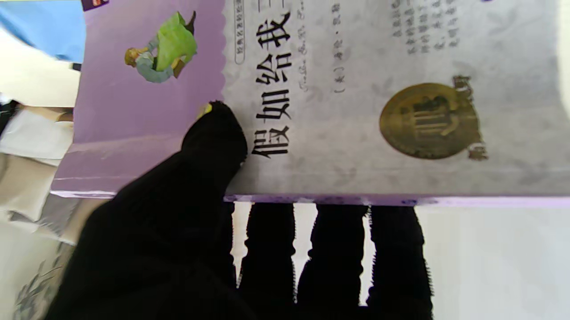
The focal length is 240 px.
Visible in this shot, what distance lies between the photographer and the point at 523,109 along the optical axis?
6.8cm

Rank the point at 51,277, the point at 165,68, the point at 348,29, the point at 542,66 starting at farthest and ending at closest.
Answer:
the point at 51,277 > the point at 165,68 > the point at 348,29 > the point at 542,66

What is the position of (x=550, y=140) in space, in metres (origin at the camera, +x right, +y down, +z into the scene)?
(0.075, -0.007, 0.064)

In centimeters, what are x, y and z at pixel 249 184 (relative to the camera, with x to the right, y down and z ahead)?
(-0.9, 0.8, 9.9)

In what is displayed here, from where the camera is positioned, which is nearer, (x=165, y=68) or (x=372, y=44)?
(x=372, y=44)

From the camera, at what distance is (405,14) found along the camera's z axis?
8.2 centimetres

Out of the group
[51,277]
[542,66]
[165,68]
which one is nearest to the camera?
[542,66]

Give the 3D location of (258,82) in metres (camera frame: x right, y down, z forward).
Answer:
(-0.006, -0.035, 0.102)

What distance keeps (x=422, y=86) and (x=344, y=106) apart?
25 millimetres

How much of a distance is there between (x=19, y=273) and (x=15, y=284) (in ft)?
0.103

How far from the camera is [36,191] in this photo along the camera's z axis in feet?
2.543

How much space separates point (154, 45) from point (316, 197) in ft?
0.404

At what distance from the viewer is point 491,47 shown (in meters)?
0.072

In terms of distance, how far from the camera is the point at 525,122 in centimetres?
6.7

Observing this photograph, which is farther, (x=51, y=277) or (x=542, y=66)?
(x=51, y=277)

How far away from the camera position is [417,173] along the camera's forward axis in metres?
0.074

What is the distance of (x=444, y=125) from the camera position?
7.4 cm

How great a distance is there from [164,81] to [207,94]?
0.033 meters

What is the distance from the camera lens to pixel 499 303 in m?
0.368

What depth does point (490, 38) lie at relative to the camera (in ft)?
0.236

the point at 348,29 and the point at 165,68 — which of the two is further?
the point at 165,68

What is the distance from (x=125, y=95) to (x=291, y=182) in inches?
4.59
